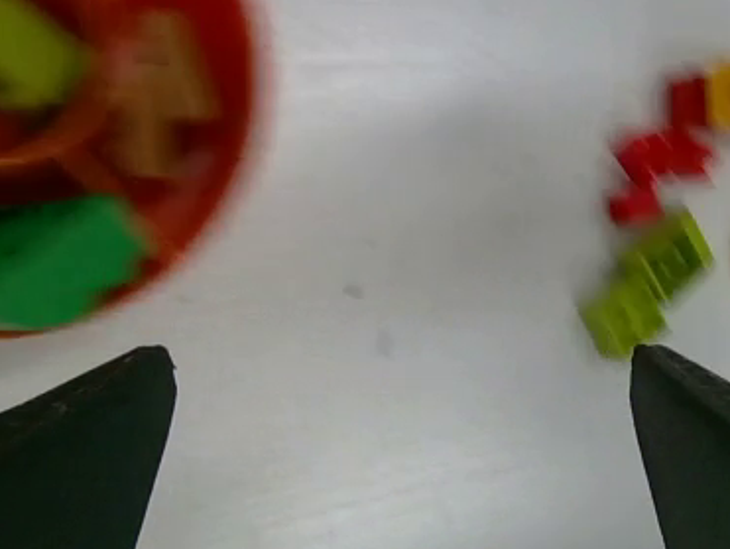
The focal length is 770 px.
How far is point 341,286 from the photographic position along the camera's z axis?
1.104 ft

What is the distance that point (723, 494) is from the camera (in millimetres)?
101

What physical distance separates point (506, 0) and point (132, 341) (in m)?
0.227

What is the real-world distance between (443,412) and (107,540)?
0.244m

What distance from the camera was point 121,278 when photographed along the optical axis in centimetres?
21.8

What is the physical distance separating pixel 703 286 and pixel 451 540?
0.625 feet

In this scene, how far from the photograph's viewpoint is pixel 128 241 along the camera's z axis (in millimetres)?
217

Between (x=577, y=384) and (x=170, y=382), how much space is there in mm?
266

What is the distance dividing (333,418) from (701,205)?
228mm

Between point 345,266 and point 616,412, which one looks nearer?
point 345,266

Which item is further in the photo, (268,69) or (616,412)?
(616,412)

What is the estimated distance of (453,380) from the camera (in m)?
0.355

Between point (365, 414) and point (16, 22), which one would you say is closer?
point (16, 22)

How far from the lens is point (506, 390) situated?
36.5cm

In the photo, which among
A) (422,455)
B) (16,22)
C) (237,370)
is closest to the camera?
(16,22)

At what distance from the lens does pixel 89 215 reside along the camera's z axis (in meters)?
0.208

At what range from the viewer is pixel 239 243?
1.057 feet

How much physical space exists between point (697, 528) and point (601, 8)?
323mm

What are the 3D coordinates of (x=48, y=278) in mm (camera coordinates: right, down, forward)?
(-78, 1, 198)

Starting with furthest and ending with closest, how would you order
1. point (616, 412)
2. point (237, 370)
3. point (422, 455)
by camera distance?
point (616, 412), point (422, 455), point (237, 370)

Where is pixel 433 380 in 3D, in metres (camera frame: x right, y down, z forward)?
(0.032, 0.049, 0.352)

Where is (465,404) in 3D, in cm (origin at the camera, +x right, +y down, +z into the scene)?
(4.7, 6.1, 35.8)

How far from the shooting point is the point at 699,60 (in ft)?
1.307
